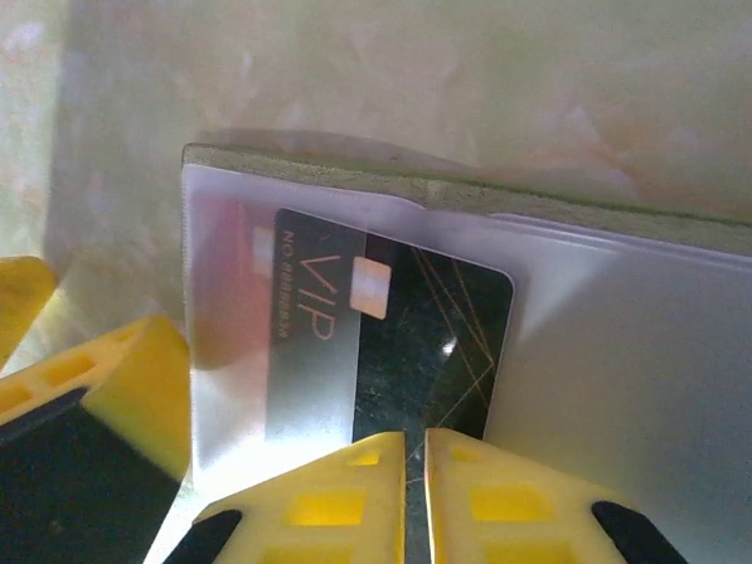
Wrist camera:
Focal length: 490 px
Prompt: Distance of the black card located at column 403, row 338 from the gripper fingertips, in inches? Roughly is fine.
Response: 1

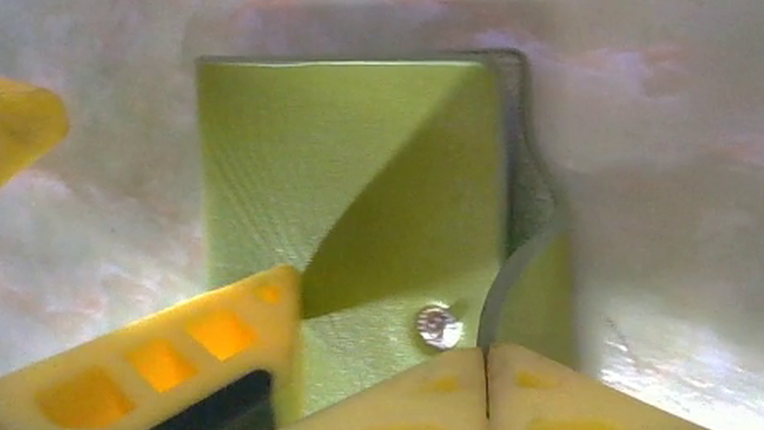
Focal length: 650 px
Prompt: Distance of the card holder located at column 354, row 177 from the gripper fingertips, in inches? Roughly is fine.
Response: 2

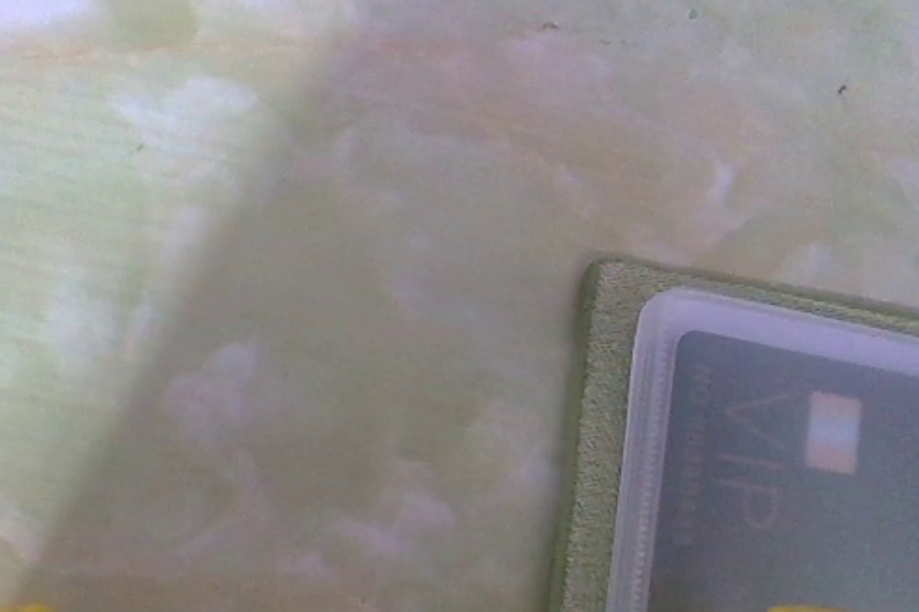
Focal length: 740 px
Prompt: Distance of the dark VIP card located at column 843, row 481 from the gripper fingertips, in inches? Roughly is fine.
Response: 3

